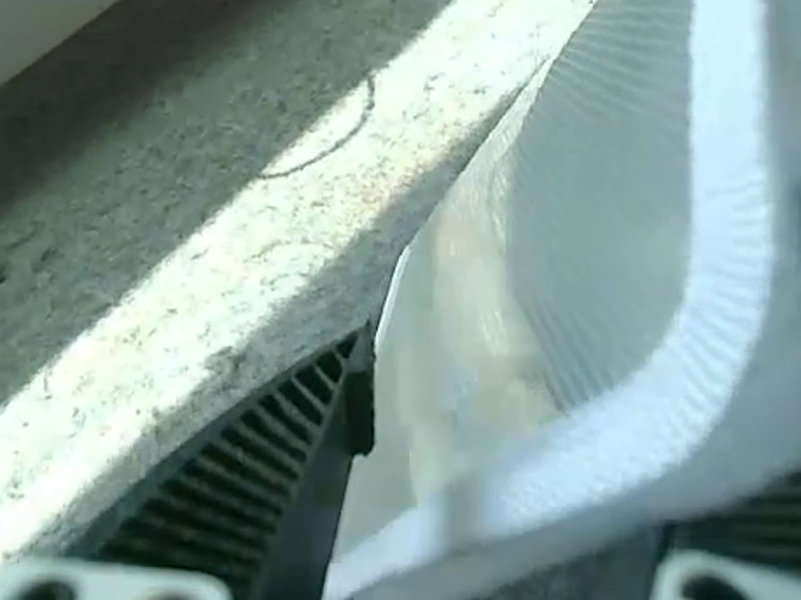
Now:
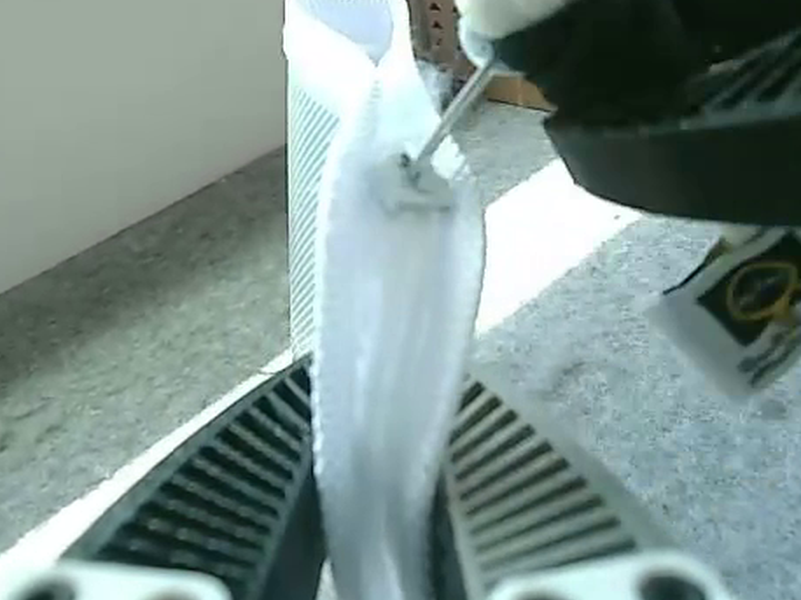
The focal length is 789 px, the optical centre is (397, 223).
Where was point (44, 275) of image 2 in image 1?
[12, 83]
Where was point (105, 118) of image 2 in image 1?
out of view
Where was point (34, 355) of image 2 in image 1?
[16, 176]
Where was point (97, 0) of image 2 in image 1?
out of view
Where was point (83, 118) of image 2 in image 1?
out of view
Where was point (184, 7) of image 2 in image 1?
out of view
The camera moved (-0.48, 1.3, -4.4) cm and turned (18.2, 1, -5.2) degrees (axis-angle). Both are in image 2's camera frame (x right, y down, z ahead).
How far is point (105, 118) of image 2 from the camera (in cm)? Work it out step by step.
Match in image 1: out of view, so can't triangulate
Depth by eye ≈ 52.1 cm
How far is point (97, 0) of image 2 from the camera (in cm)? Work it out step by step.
Match in image 1: out of view, so can't triangulate
Depth by eye ≈ 49.8 cm
